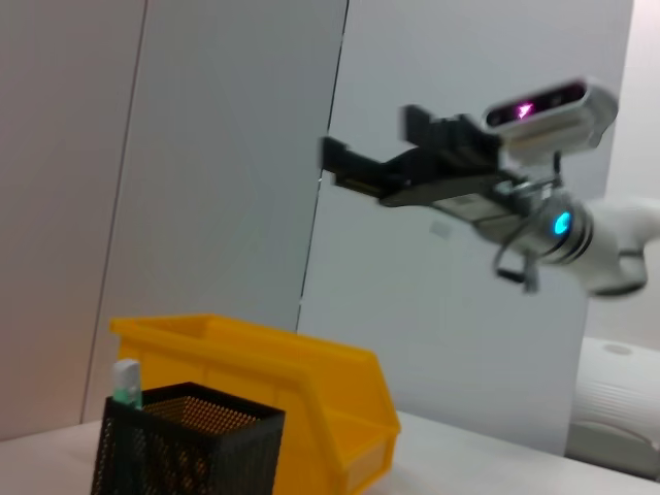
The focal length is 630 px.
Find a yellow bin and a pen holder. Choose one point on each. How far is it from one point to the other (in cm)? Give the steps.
Yellow bin: pixel (308, 392), depth ~ 44.2 cm
Pen holder: pixel (185, 443), depth ~ 30.8 cm
Offset in the image plane ~ 5.8 cm
Depth offset = 44.2 - 30.8 = 13.4 cm
Straight-line distance = sqrt(offset in the image plane**2 + depth offset**2) = sqrt(5.8**2 + 13.4**2) = 14.6 cm
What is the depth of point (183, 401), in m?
0.390
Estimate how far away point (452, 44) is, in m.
0.912
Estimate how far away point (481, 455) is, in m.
0.736
